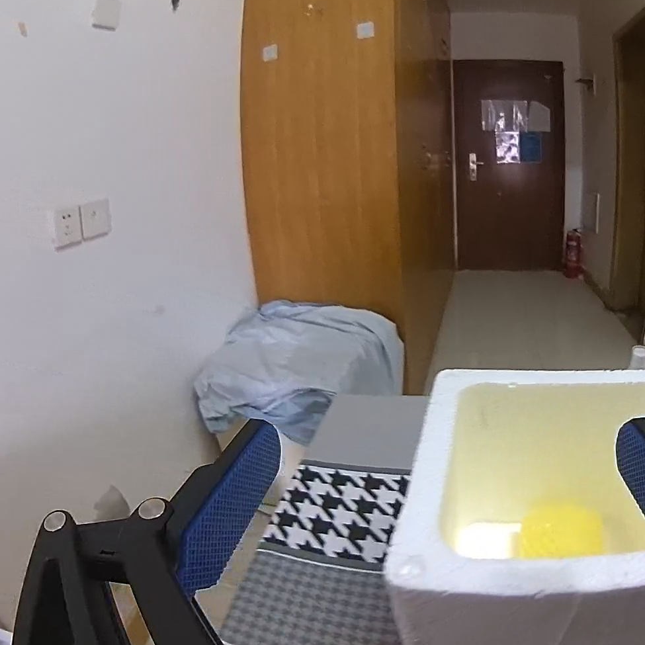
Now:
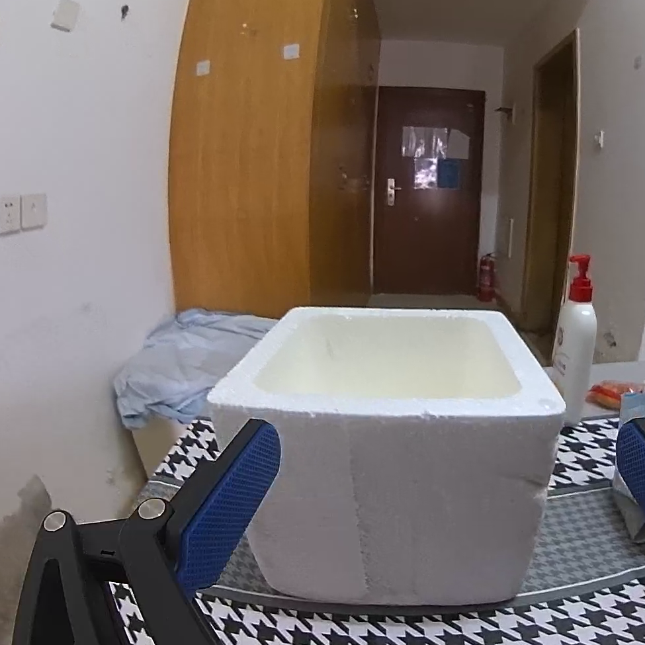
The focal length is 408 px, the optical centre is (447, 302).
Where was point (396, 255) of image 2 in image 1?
[480, 231]
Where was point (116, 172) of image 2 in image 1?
[185, 167]
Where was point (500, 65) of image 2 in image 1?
[575, 34]
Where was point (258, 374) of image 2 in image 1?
[439, 510]
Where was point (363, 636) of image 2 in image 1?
out of view
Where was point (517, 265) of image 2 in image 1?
[605, 242]
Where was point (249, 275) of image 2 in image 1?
[335, 265]
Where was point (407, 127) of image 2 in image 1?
[485, 100]
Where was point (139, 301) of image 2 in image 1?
[219, 297]
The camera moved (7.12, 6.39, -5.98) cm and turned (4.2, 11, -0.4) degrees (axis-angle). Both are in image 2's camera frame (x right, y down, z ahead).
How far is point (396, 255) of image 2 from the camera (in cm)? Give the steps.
Match in image 1: (480, 231)
Lens distortion: small
With the camera's turn undone = (480, 231) rotated by (-4.2, -11, 0.4) degrees = (402, 261)
Parallax in x = 402 − 396 = 6 px, too small to triangulate
Estimated depth ≈ 393.2 cm
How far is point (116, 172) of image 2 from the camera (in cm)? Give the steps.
Match in image 1: (185, 167)
Lens distortion: too large to triangulate
Estimated depth ≈ 91.0 cm
